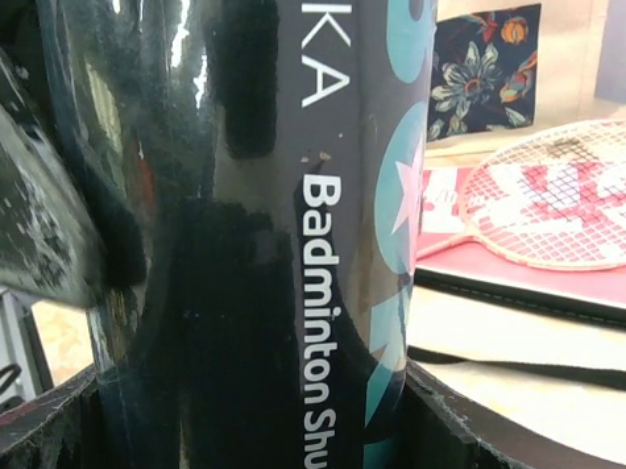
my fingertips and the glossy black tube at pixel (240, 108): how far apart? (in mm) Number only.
91
